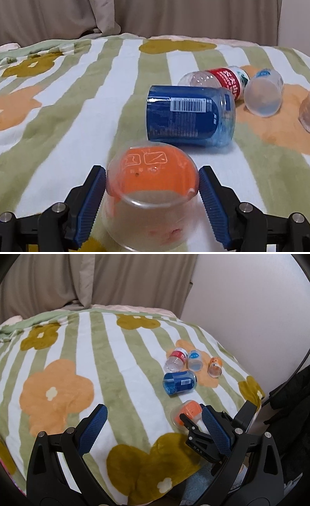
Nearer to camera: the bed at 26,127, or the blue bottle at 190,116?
The blue bottle is nearer.
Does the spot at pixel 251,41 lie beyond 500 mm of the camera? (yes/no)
Yes
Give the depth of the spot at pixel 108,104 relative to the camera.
271 mm or so.
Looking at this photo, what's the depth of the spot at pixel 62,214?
Close to 66 mm.
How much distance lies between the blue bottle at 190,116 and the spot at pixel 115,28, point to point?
I get 768 mm.
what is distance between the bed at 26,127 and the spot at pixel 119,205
Straight line: 212 mm.
